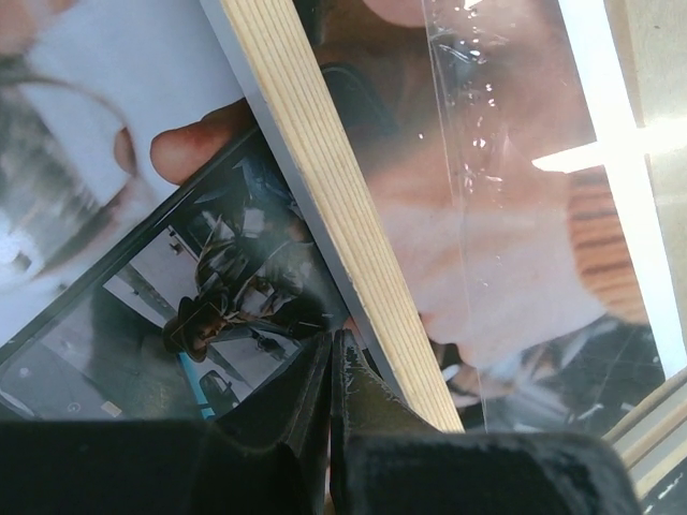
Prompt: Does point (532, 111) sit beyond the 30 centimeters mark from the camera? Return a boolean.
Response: false

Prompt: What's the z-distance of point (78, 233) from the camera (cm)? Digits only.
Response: 12.1

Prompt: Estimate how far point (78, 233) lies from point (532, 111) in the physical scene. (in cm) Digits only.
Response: 14.9

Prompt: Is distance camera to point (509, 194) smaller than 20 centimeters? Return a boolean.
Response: true

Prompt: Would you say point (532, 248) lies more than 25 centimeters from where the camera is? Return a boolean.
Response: false

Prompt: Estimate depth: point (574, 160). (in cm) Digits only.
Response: 17.6

